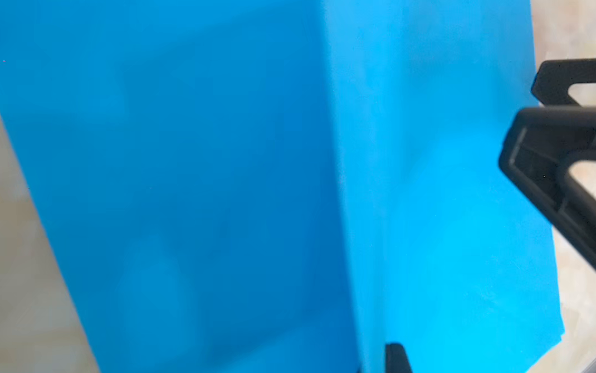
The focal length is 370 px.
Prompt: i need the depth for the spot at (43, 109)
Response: about 10.4 cm

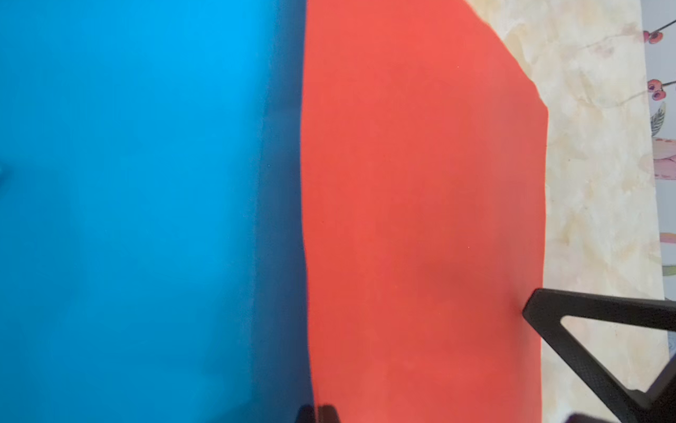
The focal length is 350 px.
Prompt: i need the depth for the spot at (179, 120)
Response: about 8.7 cm

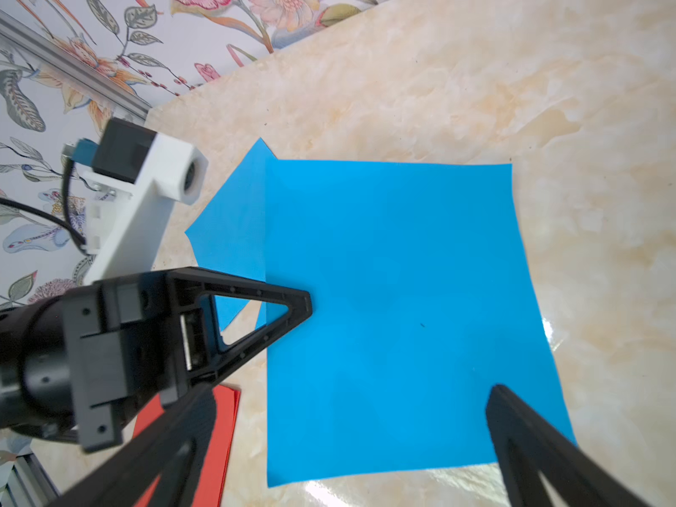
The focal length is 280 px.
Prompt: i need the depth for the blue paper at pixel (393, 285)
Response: about 18.6 cm

